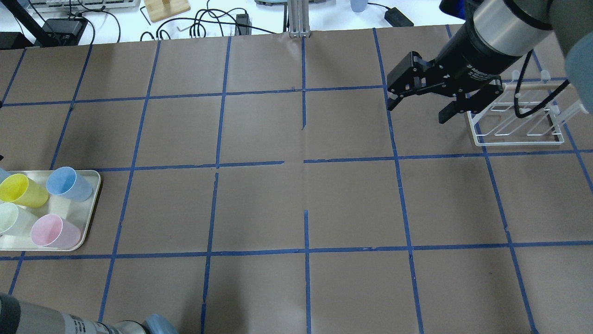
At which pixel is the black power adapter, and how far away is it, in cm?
(393, 16), 116.2 cm
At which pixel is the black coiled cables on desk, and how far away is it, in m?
(237, 16), 1.215 m
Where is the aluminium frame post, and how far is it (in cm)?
(298, 14), 98.8 cm
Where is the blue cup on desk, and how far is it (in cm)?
(357, 6), 118.6 cm
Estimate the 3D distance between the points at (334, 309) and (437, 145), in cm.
50.2
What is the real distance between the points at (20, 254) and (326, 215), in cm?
78.2
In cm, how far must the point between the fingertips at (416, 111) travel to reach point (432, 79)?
9.3
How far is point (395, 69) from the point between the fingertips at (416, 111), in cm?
11.0
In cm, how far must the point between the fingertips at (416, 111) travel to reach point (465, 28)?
16.4
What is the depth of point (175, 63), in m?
1.055
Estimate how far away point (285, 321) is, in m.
0.722
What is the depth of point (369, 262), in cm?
76.7
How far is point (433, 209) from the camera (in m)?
0.809
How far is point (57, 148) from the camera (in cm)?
94.8
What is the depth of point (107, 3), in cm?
127.7
